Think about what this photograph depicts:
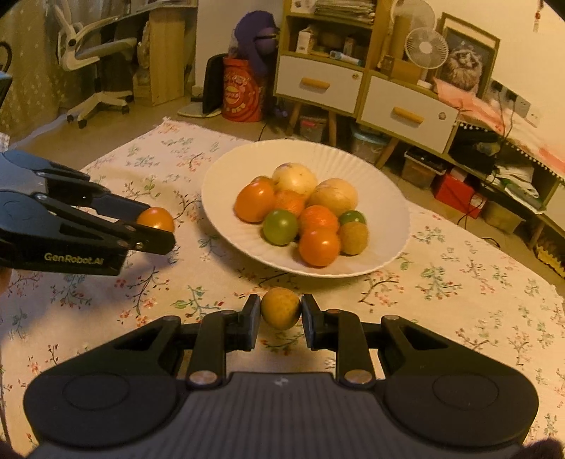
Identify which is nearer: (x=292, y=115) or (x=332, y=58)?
(x=332, y=58)

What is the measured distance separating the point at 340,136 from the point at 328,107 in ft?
0.612

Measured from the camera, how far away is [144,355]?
6.0cm

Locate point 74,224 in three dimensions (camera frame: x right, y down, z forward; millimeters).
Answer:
(-99, -8, 98)

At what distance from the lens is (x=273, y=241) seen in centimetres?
21.6

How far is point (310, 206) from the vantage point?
0.231 m

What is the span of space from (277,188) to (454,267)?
0.220 meters

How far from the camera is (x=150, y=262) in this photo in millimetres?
219

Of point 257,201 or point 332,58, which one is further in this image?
point 332,58

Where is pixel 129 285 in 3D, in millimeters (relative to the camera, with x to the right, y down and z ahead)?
(-131, 39, 199)

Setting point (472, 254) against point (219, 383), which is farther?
point (472, 254)

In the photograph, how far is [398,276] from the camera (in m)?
0.232

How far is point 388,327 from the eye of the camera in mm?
82

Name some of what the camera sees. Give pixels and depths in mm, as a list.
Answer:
- small brown round fruit (281, 308): 136 mm
- plate (381, 198): 276 mm
- office chair (95, 71): 1169 mm

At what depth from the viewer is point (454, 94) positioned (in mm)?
719

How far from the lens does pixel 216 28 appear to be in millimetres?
1189

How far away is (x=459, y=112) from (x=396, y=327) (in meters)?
1.015

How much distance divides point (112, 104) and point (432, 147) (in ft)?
6.164
